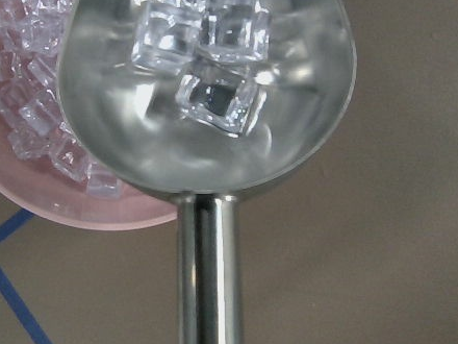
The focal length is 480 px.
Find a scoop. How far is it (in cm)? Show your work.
Pixel: (120, 109)
Edge pixels: (58, 79), (315, 150)
Apparent size = sqrt((315 - 58)^2 + (150 - 79)^2) = 267 px
True size ≈ 7.9 cm
Depth = focal length * true size / apparent size = 480 * 7.9 / 267 = 14.2 cm
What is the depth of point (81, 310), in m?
0.34
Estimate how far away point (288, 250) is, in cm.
33.6
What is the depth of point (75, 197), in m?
0.29
